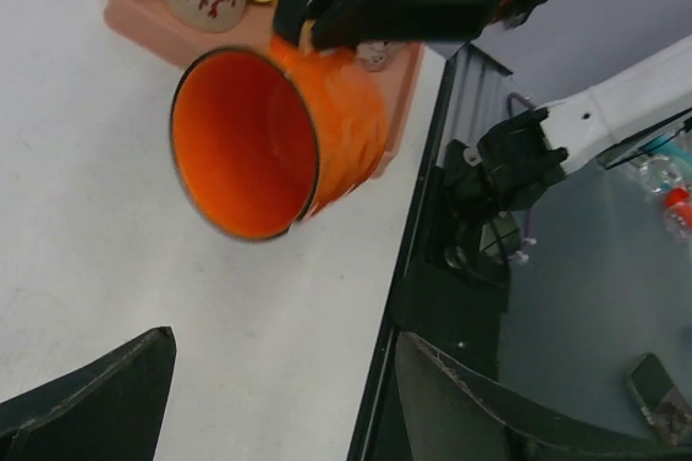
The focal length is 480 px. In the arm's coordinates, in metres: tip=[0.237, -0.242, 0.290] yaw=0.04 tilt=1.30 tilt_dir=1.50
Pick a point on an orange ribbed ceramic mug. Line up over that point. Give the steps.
Orange ribbed ceramic mug: pixel (280, 130)
Where the gripper would land: (163, 426)
Error right in the picture ≈ 0.017 m
Error up in the picture ≈ 0.134 m
Picture right, in the arm's axes = (cos(yaw), sin(yaw)) = (cos(0.04), sin(0.04)) = (0.999, 0.040)
Picture up, in the arm's axes = (-sin(yaw), cos(yaw)) = (-0.040, 0.999)
Move = error right * picture right + error up * picture up = 0.017 * (0.999, 0.040) + 0.134 * (-0.040, 0.999) = (0.012, 0.135) m
Goal = tip + move = (0.237, -0.242) + (0.012, 0.135) = (0.249, -0.107) m
Length of the move = sqrt(0.012^2 + 0.135^2) = 0.136 m
Lined up before moving (within 0.02 m)? 0.136 >= 0.02, so no
